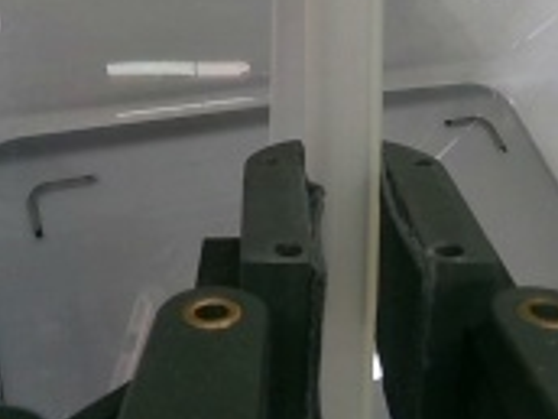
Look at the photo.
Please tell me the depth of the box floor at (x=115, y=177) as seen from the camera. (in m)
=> 0.230 m
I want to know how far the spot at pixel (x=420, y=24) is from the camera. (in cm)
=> 26.0 cm
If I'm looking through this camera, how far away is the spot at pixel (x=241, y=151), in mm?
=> 250 mm
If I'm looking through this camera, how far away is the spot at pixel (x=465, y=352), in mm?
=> 80 mm
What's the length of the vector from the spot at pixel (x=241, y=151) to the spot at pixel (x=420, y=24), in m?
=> 0.082 m
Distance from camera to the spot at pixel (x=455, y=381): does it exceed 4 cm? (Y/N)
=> Y
